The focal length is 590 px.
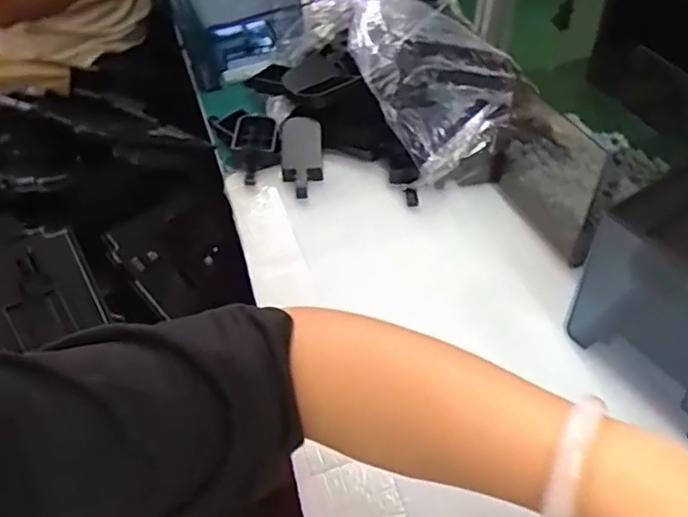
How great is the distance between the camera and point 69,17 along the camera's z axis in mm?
1147

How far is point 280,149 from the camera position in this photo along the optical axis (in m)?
0.689

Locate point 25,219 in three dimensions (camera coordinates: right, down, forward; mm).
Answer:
(-293, -36, 577)

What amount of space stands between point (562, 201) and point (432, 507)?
0.302 meters

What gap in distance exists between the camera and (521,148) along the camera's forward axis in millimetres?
607

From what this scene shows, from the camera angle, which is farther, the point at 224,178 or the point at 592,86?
the point at 592,86

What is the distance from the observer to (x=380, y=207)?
62.7 cm

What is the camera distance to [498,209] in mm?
615

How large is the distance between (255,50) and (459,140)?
35.0cm

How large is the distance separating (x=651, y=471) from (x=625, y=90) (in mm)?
534

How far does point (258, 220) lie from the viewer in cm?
62.0

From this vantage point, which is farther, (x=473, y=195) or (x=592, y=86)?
(x=592, y=86)

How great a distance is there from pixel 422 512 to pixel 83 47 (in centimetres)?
114.5

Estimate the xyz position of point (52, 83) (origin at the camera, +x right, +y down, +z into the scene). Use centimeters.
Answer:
(-40.2, -24.2, 86.6)

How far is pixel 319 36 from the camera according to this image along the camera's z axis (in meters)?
0.795

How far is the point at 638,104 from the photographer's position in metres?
0.655

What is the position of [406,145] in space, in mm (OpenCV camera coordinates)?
(68, -120, 628)

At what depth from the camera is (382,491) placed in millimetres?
414

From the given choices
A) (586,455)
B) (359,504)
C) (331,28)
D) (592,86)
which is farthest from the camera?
(592,86)

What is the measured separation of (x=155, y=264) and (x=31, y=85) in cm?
42.5

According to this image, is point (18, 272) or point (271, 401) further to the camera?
point (18, 272)

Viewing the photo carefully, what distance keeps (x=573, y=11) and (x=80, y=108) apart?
2.280 ft

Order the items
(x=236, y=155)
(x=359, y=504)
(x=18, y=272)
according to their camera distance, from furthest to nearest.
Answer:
(x=236, y=155), (x=18, y=272), (x=359, y=504)
